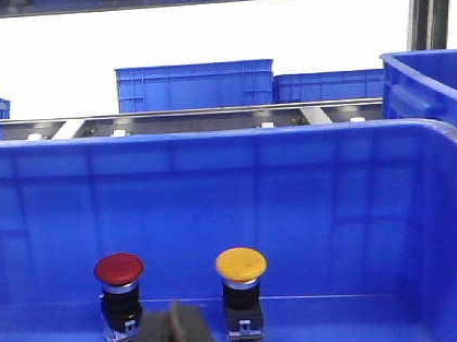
Prompt: The blue crate near (243, 83) or the yellow button near (241, 264): which one is farther away from the camera? Answer in a sentence.
Response: The blue crate is further away.

Prompt: need width of the yellow button near (241, 264)
Tell me briefly.
Response: The yellow button near (241, 264): about 1.4 in.

Prompt: I'd like to know the width of the red button near (121, 269). Tell me briefly.
Response: About 1.5 in, judging by the image.

